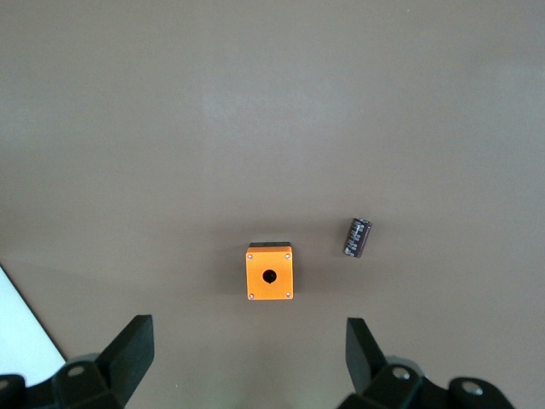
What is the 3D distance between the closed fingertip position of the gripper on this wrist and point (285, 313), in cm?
45.0

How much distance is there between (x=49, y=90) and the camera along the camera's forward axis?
0.536m

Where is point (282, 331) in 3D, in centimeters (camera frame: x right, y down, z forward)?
(1.4, 22.8, 59.8)

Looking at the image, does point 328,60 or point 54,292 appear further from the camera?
point 54,292

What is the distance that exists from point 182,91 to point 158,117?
0.189 ft

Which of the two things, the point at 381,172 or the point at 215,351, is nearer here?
the point at 381,172

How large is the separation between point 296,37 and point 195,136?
226 millimetres

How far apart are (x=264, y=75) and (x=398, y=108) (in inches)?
8.74

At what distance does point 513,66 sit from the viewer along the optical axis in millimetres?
517

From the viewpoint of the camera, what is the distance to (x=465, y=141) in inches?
21.13

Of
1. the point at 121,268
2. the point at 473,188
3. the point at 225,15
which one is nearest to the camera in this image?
the point at 225,15

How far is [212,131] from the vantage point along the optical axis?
542mm

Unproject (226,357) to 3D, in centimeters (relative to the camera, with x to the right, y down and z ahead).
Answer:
(-8.9, 28.2, 61.0)

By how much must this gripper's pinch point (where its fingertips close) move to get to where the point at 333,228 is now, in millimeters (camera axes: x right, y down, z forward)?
(111, -20, 401)

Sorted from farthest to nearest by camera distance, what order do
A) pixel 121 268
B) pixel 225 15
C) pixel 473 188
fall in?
1. pixel 121 268
2. pixel 473 188
3. pixel 225 15

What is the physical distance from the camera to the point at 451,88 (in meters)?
0.524

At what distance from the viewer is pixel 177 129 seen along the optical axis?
1.781ft

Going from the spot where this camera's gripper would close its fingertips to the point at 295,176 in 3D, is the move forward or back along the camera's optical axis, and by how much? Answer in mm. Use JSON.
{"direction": "forward", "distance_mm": 388}

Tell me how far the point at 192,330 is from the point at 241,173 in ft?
0.992

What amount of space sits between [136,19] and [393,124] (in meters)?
0.443

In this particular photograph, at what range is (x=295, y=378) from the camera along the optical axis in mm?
614

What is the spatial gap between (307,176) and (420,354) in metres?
0.389

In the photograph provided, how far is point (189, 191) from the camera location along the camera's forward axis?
0.560 meters

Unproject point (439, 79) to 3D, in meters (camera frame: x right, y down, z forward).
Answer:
(0.264, -0.201, 0.522)

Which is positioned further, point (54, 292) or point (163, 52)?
point (54, 292)

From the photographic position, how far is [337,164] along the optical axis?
54.7cm

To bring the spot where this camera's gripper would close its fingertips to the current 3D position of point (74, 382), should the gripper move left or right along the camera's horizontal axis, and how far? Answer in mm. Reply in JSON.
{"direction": "left", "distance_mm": 51}
